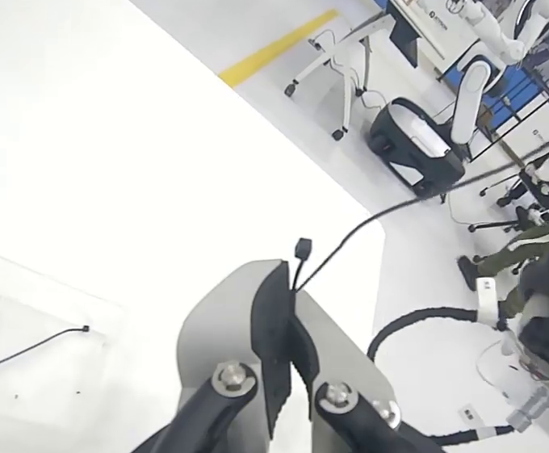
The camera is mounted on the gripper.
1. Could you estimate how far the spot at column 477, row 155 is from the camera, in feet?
13.3 ft
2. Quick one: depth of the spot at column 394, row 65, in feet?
14.1 ft
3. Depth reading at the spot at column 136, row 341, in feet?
1.0 ft
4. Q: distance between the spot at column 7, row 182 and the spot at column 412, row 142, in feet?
8.8 ft
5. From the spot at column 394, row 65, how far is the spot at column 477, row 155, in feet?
4.2 ft
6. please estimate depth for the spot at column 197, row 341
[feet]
0.3 ft
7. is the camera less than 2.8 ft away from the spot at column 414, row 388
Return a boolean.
False
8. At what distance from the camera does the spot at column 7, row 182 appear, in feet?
1.1 ft
